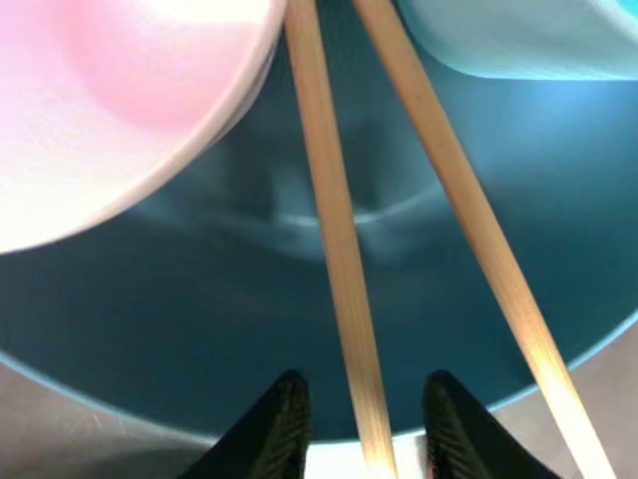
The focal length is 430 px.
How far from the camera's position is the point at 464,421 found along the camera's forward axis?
0.067 m

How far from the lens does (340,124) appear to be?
5.00 inches

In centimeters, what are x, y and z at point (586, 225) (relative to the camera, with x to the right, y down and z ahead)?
(7.2, -0.4, 10.9)

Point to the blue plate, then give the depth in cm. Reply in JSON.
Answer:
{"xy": [239, 293], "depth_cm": 12.4}

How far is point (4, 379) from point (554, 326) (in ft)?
0.537

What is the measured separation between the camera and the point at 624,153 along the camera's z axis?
0.346 feet

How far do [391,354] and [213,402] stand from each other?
4.5cm

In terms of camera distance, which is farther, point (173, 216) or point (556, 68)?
point (173, 216)

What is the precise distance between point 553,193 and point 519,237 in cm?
1.6

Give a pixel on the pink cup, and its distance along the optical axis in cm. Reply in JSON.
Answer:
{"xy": [68, 121], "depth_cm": 5.0}

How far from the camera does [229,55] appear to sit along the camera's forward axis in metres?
0.045

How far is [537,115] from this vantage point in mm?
122

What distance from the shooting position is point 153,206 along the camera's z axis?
127 millimetres

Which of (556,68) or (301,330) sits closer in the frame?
(556,68)

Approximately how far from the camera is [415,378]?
0.343 ft

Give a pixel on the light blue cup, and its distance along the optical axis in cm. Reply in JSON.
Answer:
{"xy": [572, 41], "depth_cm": 5.4}

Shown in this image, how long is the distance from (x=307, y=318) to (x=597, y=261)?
0.257 ft

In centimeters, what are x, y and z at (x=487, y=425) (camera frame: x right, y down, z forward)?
(2.6, 2.9, 6.5)

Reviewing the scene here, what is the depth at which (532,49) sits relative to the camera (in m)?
0.067

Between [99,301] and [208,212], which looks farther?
[208,212]
